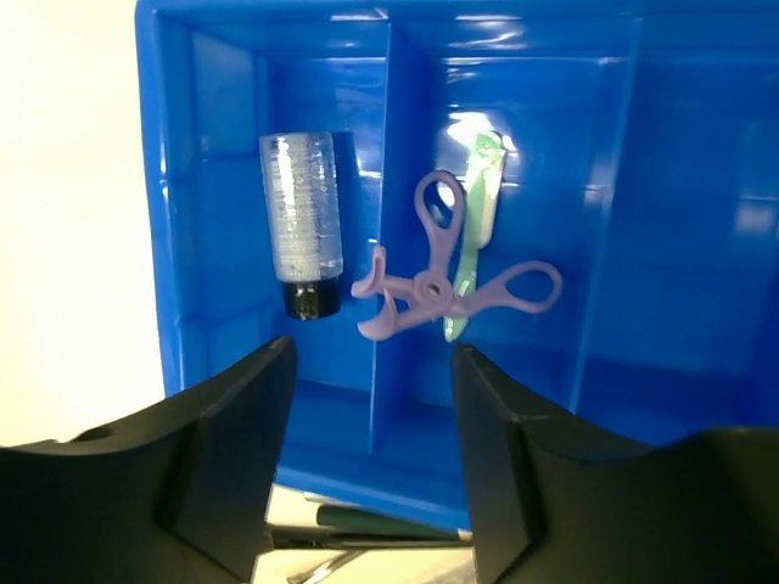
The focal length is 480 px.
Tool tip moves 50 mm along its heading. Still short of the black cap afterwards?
yes
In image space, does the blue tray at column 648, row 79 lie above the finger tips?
Yes.
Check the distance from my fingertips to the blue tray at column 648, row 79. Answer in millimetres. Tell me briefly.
I'd put it at 167 mm.
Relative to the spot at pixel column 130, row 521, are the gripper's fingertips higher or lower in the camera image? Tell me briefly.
In the camera image, the gripper's fingertips appear higher than the spot at pixel column 130, row 521.
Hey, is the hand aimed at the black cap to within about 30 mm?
no
